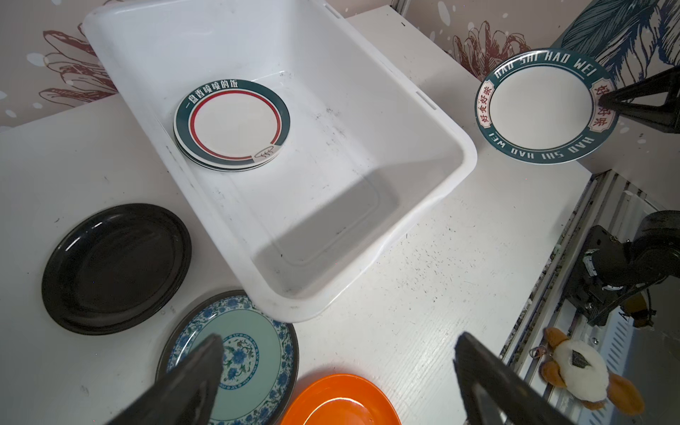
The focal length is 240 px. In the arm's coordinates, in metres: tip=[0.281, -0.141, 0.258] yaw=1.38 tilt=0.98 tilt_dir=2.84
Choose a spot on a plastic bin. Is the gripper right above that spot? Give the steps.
Plastic bin: at (303, 219)
Spot straight below the gripper: (303, 349)
Gap right in the picture ≈ -0.011 m
Gap up in the picture ≈ 0.168 m
Picture right, in the arm's axes = (cos(yaw), sin(yaw)) = (cos(1.38), sin(1.38)) = (0.190, 0.982)
Picture up, in the arm's axes = (-sin(yaw), cos(yaw)) = (-0.982, 0.190)
Move = gap right × picture right + gap up × picture up = -0.011 × (0.190, 0.982) + 0.168 × (-0.982, 0.190) = (-0.167, 0.021) m
New position = tip + move = (0.281, -0.141) + (-0.167, 0.021) = (0.114, -0.120) m
Length of the move = √((-0.167)² + 0.021²) = 0.168 m
Lined up (within 0.02 m)? 0.168 ≥ 0.02, so no
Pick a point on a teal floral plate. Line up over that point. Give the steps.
Teal floral plate: at (258, 340)
Spot straight below the gripper: (303, 349)
Gap right in the picture ≈ -0.056 m
Gap up in the picture ≈ 0.009 m
Picture right, in the arm's axes = (cos(yaw), sin(yaw)) = (cos(1.38), sin(1.38)) = (0.190, 0.982)
Picture up, in the arm's axes = (-sin(yaw), cos(yaw)) = (-0.982, 0.190)
Move = gap right × picture right + gap up × picture up = -0.056 × (0.190, 0.982) + 0.009 × (-0.982, 0.190) = (-0.019, -0.053) m
New position = tip + move = (0.281, -0.141) + (-0.019, -0.053) = (0.262, -0.194) m
Length of the move = √((-0.019)² + (-0.053)²) = 0.056 m
Lined up before the move (within 0.02 m)? 0.056 ≥ 0.02, so no
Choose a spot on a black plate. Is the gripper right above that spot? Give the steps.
Black plate: at (117, 267)
Spot straight below the gripper: (303, 349)
Gap right in the picture ≈ -0.237 m
Gap up in the picture ≈ 0.083 m
Picture right, in the arm's axes = (cos(yaw), sin(yaw)) = (cos(1.38), sin(1.38)) = (0.190, 0.982)
Picture up, in the arm's axes = (-sin(yaw), cos(yaw)) = (-0.982, 0.190)
Move = gap right × picture right + gap up × picture up = -0.237 × (0.190, 0.982) + 0.083 × (-0.982, 0.190) = (-0.127, -0.217) m
New position = tip + move = (0.281, -0.141) + (-0.127, -0.217) = (0.154, -0.358) m
Length of the move = √((-0.127)² + (-0.217)²) = 0.251 m
Lined up (within 0.02 m)? 0.251 ≥ 0.02, so no
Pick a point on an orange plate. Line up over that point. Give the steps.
Orange plate: at (343, 399)
Spot straight below the gripper: (303, 349)
Gap right in the picture ≈ 0.051 m
Gap up in the picture ≈ -0.050 m
Picture right, in the arm's axes = (cos(yaw), sin(yaw)) = (cos(1.38), sin(1.38)) = (0.190, 0.982)
Picture up, in the arm's axes = (-sin(yaw), cos(yaw)) = (-0.982, 0.190)
Move = gap right × picture right + gap up × picture up = 0.051 × (0.190, 0.982) + (-0.050) × (-0.982, 0.190) = (0.059, 0.041) m
New position = tip + move = (0.281, -0.141) + (0.059, 0.041) = (0.340, -0.100) m
Length of the move = √(0.059² + 0.041²) = 0.072 m
Lined up before the move (within 0.02 m)? 0.072 ≥ 0.02, so no
